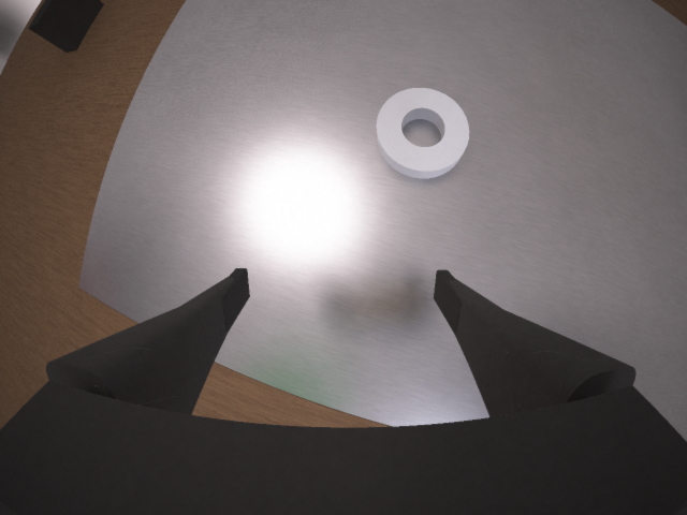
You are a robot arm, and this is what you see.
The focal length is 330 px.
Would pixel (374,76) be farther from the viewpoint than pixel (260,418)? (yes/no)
no
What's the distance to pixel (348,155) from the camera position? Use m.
0.245m
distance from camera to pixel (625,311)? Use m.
0.208m
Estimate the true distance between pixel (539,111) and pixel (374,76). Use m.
0.144m
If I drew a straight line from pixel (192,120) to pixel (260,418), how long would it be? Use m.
1.247m
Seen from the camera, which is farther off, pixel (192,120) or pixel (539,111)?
pixel (192,120)
